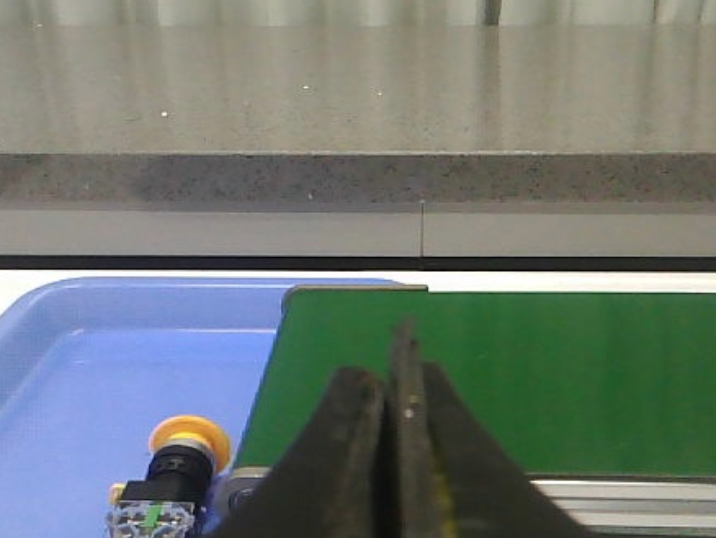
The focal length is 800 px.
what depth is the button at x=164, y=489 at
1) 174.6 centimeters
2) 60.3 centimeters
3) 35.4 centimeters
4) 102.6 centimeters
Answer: 3) 35.4 centimeters
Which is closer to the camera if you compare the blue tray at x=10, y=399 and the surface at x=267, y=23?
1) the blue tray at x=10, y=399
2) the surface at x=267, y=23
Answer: 1) the blue tray at x=10, y=399
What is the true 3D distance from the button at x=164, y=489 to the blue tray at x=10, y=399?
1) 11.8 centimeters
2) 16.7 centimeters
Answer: 2) 16.7 centimeters
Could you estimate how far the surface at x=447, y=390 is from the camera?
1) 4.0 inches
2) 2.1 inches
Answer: 1) 4.0 inches
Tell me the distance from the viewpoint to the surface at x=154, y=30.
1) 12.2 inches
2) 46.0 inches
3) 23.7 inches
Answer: 2) 46.0 inches
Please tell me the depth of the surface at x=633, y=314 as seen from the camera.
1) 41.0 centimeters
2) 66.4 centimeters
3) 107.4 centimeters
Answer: 1) 41.0 centimeters
